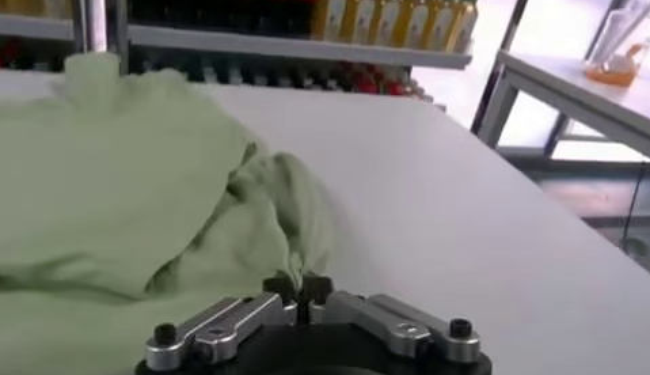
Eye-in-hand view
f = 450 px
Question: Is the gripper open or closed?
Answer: The gripper is closed, or nearly so, with its fingertips together at the cloth.

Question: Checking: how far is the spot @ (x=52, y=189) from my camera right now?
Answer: around 0.30m

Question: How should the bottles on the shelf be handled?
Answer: Grip gently and keep upright.

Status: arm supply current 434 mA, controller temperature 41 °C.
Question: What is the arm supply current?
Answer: The arm supply current is 434 mA.

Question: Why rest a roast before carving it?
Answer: Resting lets the juices settle so the meat stays moist when cut.

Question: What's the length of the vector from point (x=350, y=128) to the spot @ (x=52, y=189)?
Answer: around 0.31m

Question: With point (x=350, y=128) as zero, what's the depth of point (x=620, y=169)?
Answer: around 2.17m

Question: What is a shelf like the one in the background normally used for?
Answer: It is normally used for storing or displaying items.

